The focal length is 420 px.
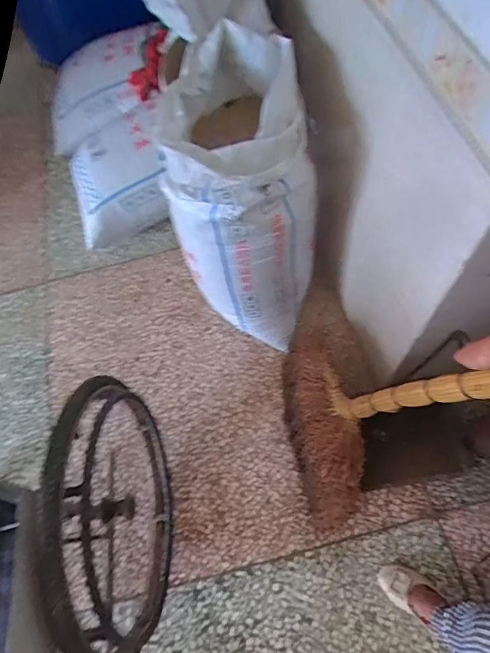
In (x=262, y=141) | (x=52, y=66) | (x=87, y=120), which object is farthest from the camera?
(x=52, y=66)

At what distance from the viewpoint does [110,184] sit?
140.7cm

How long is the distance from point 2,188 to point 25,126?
0.378 meters

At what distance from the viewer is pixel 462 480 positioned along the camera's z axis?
3.608 ft

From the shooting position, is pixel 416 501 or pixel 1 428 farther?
pixel 1 428

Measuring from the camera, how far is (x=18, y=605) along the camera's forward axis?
57.9cm

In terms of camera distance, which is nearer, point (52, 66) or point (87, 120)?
point (87, 120)

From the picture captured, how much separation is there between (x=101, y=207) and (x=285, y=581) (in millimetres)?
1238

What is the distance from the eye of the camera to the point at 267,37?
90.5 centimetres

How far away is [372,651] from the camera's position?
0.963m

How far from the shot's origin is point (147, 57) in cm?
158.7

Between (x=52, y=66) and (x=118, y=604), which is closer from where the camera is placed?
(x=118, y=604)

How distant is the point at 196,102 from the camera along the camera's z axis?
923mm

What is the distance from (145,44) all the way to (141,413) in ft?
4.793

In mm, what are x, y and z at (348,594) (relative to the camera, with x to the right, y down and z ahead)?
(250, 647, 1017)

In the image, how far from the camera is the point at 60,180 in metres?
1.721

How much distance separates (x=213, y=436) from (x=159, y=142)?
2.630 feet

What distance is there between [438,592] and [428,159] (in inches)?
37.18

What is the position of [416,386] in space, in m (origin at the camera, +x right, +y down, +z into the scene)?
(0.305, 0.107, 0.748)

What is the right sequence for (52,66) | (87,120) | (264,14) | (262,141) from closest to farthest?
(262,141), (264,14), (87,120), (52,66)

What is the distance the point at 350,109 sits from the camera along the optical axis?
119.7 cm

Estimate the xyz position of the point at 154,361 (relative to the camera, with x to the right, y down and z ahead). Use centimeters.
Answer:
(-28.9, 11.1, 134.0)

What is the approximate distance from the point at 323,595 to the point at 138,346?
878 millimetres
